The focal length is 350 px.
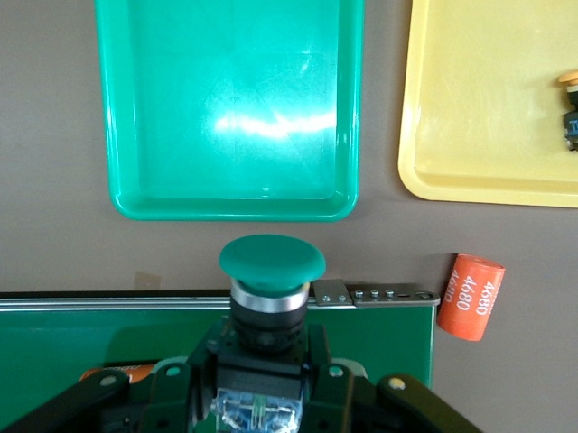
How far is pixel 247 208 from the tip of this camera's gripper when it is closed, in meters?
0.212

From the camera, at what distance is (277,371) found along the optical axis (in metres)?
0.122

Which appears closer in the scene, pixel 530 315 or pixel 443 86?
pixel 443 86

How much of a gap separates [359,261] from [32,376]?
1.150 ft

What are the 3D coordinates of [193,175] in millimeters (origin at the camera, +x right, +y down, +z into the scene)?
(-104, -46, 373)

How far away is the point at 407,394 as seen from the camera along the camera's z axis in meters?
0.103

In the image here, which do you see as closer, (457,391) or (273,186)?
(273,186)

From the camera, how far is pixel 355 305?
32.4cm

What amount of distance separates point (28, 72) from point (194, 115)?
0.178 m

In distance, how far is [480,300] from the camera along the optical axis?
34.8 centimetres

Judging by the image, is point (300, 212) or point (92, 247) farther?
point (92, 247)

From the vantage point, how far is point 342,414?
90 millimetres

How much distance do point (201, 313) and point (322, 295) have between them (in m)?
0.117

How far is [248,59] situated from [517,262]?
361 millimetres

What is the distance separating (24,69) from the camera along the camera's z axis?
0.359 meters

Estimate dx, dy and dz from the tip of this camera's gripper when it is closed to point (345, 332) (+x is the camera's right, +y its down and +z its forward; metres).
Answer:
(0.061, 0.047, 0.163)

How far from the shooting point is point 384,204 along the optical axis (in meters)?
0.375

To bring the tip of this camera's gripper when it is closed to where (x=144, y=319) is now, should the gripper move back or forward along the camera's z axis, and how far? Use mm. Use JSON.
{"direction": "forward", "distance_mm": 164}

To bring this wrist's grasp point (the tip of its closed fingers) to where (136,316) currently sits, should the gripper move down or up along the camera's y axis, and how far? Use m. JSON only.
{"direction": "down", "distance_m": 0.033}

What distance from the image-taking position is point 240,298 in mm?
122

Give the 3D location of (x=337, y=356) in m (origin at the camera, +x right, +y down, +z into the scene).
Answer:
(0.044, 0.132, 0.331)

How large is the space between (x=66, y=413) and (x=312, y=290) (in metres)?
0.288

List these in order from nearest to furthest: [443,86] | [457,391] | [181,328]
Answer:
[181,328] < [443,86] < [457,391]

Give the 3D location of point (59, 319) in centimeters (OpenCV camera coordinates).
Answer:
(-22.1, 9.7, 32.9)

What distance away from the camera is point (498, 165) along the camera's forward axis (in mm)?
364

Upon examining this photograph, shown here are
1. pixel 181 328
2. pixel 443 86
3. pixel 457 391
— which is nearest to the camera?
pixel 181 328

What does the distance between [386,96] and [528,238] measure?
0.719ft
